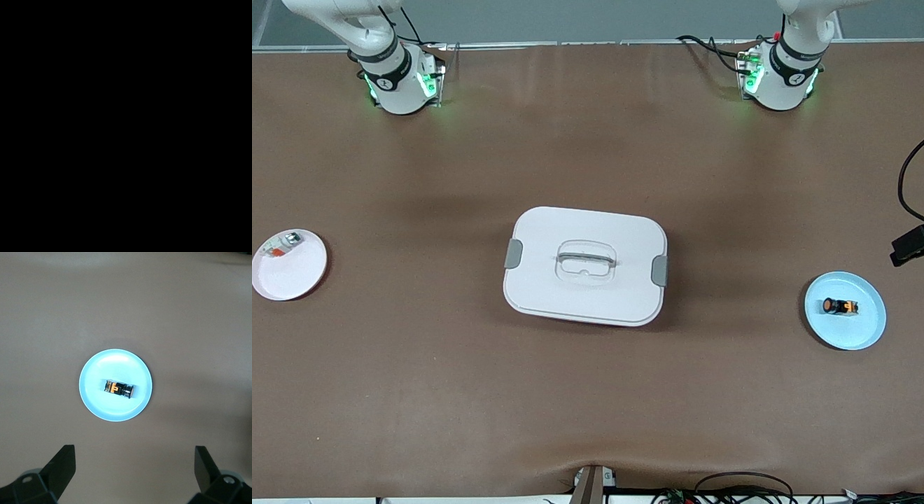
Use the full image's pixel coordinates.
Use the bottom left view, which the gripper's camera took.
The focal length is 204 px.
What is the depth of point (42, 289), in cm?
51.6
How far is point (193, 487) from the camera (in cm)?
56.0
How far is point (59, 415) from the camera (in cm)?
54.6
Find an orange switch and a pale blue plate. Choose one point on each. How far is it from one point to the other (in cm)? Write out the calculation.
Orange switch: at (119, 389), depth: about 49.9 cm
Pale blue plate: at (94, 400), depth: about 53.7 cm
Difference in the image plane: about 7.7 cm
Depth difference = 53.7 - 49.9 = 3.8 cm
Straight-line distance = sqrt(difference in the image plane^2 + depth difference^2) = sqrt(7.7^2 + 3.8^2) = 8.6 cm
